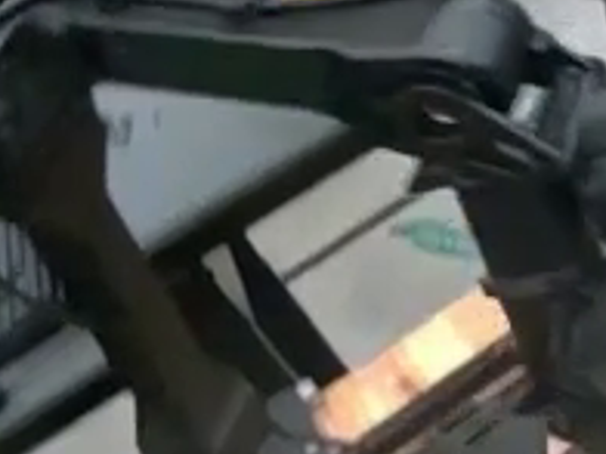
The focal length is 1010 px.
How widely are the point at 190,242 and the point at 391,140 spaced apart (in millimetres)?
638

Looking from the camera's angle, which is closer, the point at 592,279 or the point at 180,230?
the point at 592,279

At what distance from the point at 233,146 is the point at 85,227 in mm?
533

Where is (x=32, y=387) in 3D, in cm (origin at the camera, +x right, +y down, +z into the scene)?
(-26.6, 16.7, 111.3)

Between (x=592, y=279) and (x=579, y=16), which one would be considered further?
(x=579, y=16)

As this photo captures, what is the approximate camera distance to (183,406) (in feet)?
2.224

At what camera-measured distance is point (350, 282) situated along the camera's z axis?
9.130ft

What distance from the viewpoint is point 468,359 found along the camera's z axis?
0.841m

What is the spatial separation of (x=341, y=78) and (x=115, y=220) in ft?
0.748

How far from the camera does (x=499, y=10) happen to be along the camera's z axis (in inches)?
17.30

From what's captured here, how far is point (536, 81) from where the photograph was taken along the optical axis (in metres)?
0.445

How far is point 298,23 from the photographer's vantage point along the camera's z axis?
0.460 meters

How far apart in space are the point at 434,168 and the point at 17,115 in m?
0.204

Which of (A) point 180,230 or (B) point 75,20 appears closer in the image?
(B) point 75,20

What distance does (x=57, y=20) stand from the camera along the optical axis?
1.638 ft

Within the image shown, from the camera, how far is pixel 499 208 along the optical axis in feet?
1.469

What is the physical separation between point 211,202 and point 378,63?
0.640 metres

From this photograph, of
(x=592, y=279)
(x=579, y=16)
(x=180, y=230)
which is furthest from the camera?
(x=579, y=16)

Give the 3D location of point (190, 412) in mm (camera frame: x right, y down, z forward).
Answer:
(-69, 121, 682)

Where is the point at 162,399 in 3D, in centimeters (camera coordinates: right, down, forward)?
(-8.5, 11.1, 67.4)

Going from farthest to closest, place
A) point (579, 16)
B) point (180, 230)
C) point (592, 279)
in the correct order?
1. point (579, 16)
2. point (180, 230)
3. point (592, 279)

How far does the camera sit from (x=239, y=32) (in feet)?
1.522

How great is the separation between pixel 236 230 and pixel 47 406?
25.5 centimetres
